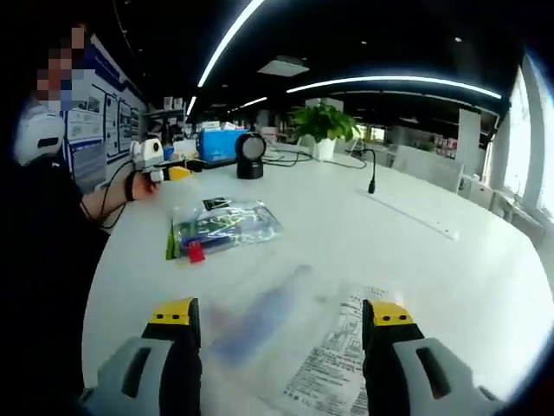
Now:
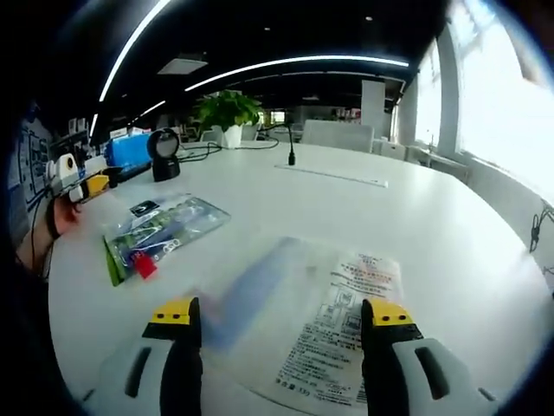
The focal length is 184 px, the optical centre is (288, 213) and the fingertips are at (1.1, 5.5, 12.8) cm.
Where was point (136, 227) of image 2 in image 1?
[202, 219]
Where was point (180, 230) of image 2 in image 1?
[237, 233]
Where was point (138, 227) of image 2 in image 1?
[204, 219]
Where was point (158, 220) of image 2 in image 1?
[223, 219]
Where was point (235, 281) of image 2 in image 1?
[263, 294]
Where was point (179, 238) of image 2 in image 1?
[234, 240]
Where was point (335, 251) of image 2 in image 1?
[348, 284]
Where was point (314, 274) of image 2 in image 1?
[323, 304]
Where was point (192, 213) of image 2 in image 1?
[253, 221]
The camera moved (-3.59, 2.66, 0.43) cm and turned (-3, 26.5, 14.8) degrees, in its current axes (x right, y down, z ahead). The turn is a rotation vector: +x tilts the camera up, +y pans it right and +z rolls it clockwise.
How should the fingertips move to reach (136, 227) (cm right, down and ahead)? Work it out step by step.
Same point in image 1: (202, 219)
Lens distortion: too large to triangulate
Depth ≈ 16.9 cm
Right of the camera ≈ -18.8 cm
Down from the camera ≈ 1.7 cm
Offset = (right, down, depth) - fingertips = (-18.8, 1.7, 16.9) - (1.1, 5.5, 12.8) = (-19.9, -3.8, 4.1) cm
Between the fingers? no
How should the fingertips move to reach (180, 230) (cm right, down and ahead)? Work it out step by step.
Same point in image 1: (237, 233)
Lens distortion: too large to triangulate
Depth ≈ 18.4 cm
Right of the camera ≈ -12.4 cm
Down from the camera ≈ 1.9 cm
Offset = (right, down, depth) - fingertips = (-12.4, 1.9, 18.4) - (1.1, 5.5, 12.8) = (-13.5, -3.6, 5.6) cm
Between the fingers? no
